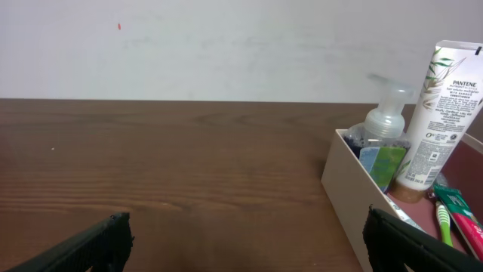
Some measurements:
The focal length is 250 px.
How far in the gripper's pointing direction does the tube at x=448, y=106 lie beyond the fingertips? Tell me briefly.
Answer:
Looks like 192 millimeters.
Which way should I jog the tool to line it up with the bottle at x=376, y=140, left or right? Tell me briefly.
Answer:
From what I can see, right.
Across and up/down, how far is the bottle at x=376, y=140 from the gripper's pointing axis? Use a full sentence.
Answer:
It's 157 millimeters to the right and 59 millimeters down in the gripper's frame.
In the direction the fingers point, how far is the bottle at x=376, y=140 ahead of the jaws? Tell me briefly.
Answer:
About 187 millimeters along the axis.
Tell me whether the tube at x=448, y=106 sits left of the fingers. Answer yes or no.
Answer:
No
